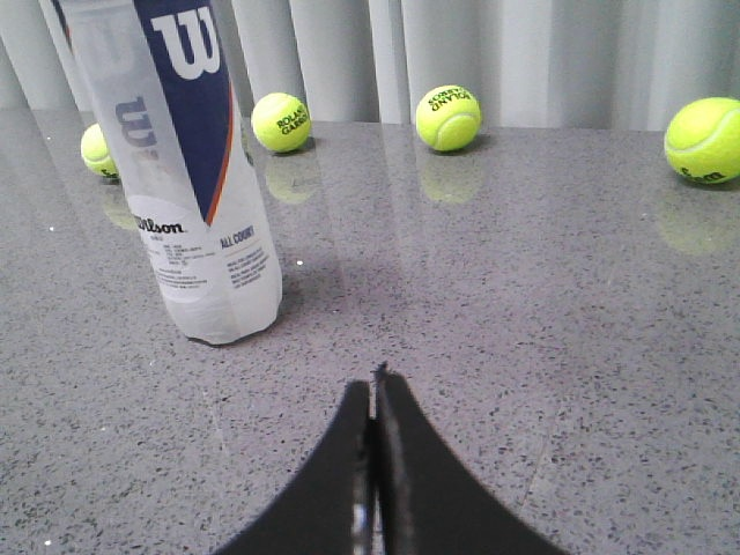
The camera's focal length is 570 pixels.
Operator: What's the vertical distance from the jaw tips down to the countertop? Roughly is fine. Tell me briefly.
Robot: I'd estimate 12 cm.
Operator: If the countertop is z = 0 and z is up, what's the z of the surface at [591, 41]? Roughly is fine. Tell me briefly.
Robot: Its height is 8 cm.
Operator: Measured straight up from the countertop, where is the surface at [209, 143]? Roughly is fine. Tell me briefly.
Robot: Its height is 13 cm.
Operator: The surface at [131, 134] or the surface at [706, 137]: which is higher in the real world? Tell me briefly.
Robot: It's the surface at [131, 134].
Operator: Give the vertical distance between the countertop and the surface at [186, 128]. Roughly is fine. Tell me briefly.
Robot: Its height is 14 cm.
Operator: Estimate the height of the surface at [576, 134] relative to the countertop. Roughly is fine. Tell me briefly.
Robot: Its height is 0 cm.
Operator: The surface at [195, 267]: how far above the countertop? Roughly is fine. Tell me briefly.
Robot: Its height is 6 cm.
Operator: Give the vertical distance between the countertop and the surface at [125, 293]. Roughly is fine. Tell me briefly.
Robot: It's 0 cm up.
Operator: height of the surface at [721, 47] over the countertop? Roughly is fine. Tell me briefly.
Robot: Its height is 7 cm.
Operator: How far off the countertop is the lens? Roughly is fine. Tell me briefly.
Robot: The camera is at 21 cm.
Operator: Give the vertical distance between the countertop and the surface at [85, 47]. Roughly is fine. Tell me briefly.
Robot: Its height is 18 cm.
